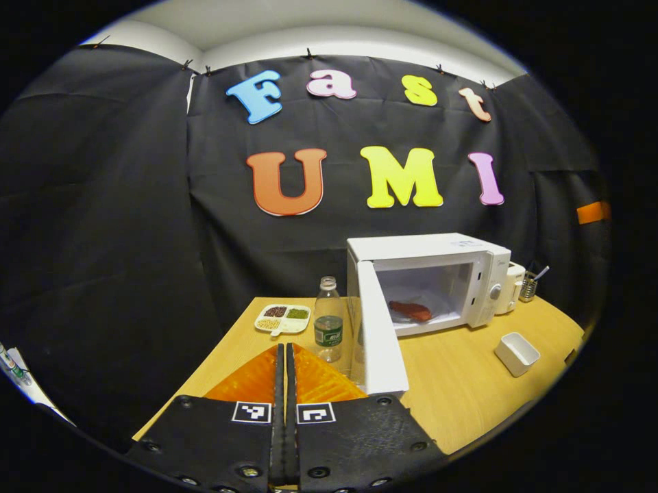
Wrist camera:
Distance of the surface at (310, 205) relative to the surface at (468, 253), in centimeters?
57
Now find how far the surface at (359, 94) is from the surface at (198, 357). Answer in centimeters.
147
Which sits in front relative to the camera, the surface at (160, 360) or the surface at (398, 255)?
surface at (398, 255)
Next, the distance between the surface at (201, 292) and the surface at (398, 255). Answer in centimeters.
72
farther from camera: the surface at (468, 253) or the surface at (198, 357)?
surface at (198, 357)
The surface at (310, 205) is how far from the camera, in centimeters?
80
